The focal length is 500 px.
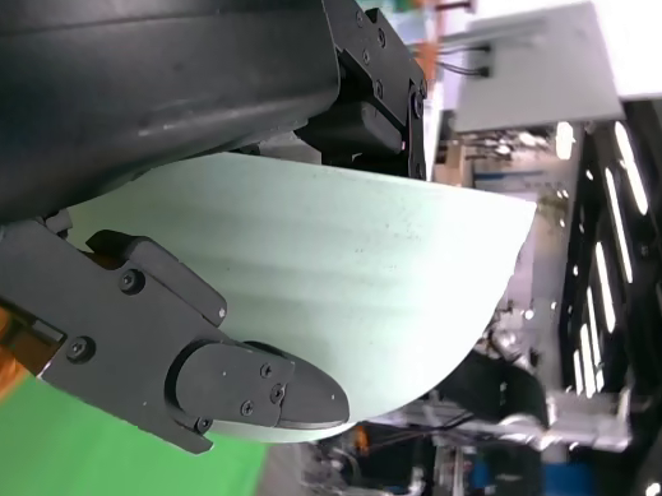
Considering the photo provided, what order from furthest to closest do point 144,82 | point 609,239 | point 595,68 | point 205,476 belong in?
point 609,239 > point 595,68 > point 205,476 > point 144,82

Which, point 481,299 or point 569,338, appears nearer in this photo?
point 481,299

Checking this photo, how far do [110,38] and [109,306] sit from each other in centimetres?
4.3

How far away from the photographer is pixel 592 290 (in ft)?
18.155

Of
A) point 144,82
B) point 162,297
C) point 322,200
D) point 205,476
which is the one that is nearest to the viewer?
point 144,82

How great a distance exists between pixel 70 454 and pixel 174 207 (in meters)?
0.354

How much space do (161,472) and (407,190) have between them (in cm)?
47.2

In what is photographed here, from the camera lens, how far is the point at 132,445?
45.1 centimetres

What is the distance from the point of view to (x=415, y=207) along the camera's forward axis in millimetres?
118

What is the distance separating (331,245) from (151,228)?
0.047 metres

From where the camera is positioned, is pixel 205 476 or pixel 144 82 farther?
pixel 205 476

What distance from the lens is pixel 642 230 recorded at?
5.222 m

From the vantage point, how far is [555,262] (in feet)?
18.401

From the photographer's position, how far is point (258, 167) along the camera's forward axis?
11.8 centimetres

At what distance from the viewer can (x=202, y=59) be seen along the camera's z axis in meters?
0.072

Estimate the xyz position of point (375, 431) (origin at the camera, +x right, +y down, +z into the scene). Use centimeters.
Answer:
(24.4, 100.1, 272.0)

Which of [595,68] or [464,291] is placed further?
[595,68]

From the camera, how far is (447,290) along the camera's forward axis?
0.127 metres

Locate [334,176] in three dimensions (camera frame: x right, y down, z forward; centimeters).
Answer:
(0.1, -1.7, 11.7)

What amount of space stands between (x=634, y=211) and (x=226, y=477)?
5.771 meters

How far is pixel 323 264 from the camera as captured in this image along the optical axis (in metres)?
0.122

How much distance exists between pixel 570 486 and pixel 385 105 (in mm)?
6676

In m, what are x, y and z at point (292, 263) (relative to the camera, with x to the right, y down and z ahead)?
(-0.009, 0.004, 0.124)
